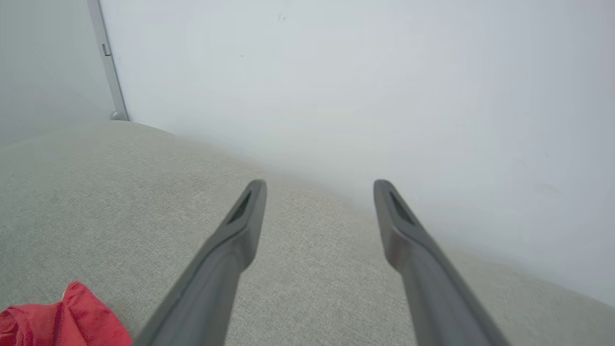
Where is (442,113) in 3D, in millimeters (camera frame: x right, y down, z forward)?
(237, -104, 469)

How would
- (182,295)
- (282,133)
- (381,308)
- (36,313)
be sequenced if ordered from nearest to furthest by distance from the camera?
(182,295)
(36,313)
(381,308)
(282,133)

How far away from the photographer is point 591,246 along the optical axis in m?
0.433

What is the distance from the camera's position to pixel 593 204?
41.0cm

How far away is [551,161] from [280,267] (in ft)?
1.497

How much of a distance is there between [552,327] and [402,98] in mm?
389

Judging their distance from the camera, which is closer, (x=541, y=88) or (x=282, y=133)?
(x=541, y=88)

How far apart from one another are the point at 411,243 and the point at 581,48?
487 mm

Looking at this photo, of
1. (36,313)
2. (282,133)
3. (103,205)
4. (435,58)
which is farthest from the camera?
(282,133)

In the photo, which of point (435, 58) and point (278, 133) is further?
point (278, 133)

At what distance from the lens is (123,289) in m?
0.270

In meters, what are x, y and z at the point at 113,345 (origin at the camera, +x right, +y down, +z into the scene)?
(-0.156, 0.138, 0.214)

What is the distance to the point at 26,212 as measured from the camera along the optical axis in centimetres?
34.3

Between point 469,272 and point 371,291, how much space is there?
15.0cm

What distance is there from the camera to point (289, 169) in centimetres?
68.7

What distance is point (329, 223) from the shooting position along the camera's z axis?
0.392 m

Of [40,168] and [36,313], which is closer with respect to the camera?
[36,313]

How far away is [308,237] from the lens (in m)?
0.359

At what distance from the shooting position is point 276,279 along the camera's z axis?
0.298m

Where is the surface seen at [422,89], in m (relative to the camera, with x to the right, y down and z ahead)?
(0.202, -0.147, 0.470)

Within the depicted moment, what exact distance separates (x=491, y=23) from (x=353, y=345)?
0.472 m

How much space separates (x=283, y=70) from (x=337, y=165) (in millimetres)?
240

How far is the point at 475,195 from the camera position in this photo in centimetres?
49.7
